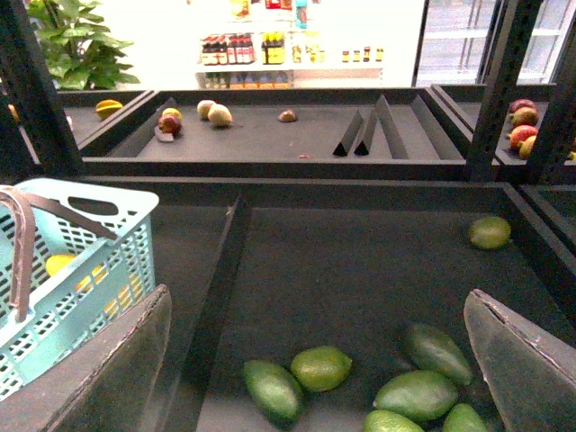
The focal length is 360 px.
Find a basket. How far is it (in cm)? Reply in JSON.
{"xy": [109, 276], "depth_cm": 48.7}
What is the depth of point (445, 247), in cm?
76.0
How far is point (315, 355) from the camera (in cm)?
49.8
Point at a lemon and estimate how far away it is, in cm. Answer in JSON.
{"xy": [320, 368], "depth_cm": 48.3}
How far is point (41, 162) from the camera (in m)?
0.89
